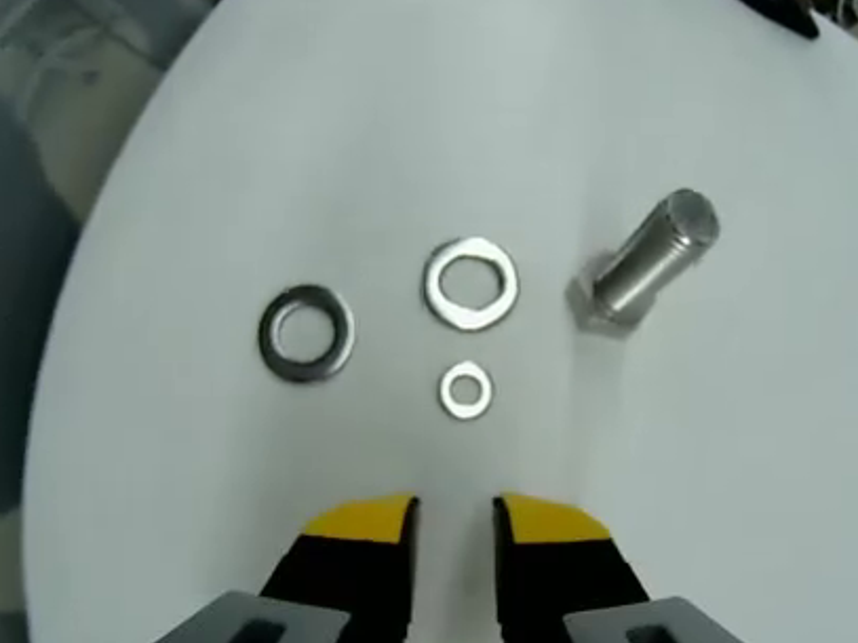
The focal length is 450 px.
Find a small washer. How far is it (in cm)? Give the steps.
Pixel: (464, 391)
Edges: (465, 361), (465, 420)
Size in pixels = 420 - 361 = 59 px
Actual size ≈ 2.0 cm
Depth = focal length × actual size / size in pixels = 450 × 2.0 / 59 = 15.3 cm
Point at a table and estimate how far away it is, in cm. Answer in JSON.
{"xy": [382, 39], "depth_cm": 21.0}
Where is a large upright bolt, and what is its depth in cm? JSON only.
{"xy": [646, 262], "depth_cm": 11.8}
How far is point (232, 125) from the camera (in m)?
0.187
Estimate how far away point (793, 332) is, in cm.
16.1
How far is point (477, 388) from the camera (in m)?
0.149
